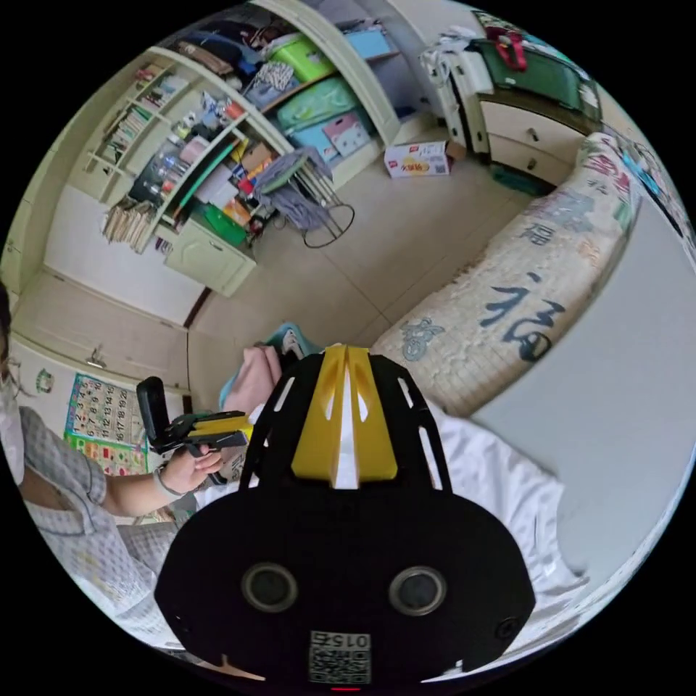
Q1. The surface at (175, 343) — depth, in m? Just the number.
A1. 2.137

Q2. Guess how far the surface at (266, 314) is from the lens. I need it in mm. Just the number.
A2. 1372

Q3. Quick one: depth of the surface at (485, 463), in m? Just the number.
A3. 0.180

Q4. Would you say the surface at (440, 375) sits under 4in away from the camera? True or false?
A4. False.

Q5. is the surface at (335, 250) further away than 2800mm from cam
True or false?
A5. False.

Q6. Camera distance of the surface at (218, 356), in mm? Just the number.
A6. 1607

